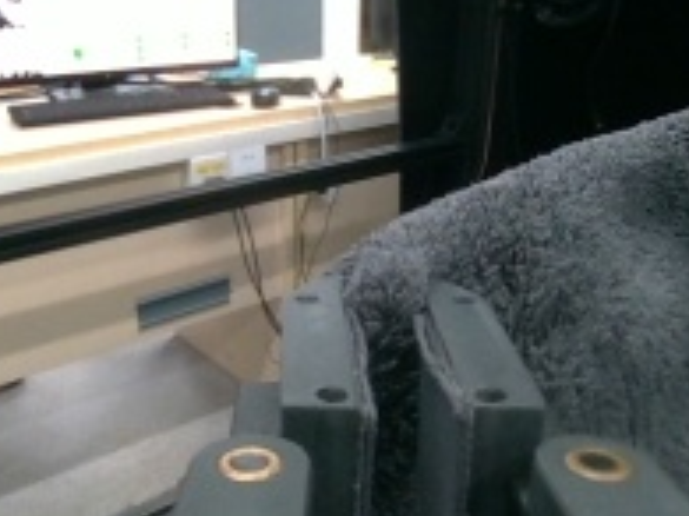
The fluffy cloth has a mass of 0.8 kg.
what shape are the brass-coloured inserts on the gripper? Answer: They're round rings.
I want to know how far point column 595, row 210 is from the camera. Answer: Depth: 16 cm.
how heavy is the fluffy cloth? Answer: 0.8 kg
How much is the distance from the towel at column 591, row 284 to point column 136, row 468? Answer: My estimate is 158 cm.
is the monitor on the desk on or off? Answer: It's on, showing a bright screen.
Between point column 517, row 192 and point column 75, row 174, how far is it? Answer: I get 120 cm.
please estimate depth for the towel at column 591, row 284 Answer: It's roughly 15 cm from the lens.
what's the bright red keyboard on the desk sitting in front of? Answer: The keyboard is black rather than red, and it's in front of the monitor.
